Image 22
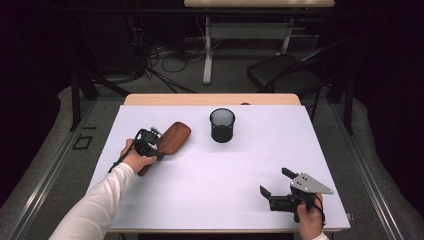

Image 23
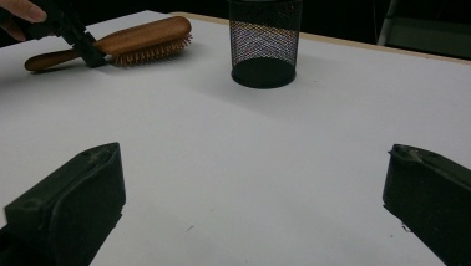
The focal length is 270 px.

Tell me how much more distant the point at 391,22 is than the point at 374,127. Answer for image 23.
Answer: Around 120 cm
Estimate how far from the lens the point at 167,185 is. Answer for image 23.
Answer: Around 21 cm
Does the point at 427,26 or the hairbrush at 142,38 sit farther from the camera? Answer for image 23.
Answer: The point at 427,26
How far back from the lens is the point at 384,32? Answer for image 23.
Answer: Around 149 cm
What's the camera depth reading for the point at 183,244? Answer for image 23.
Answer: Around 17 cm
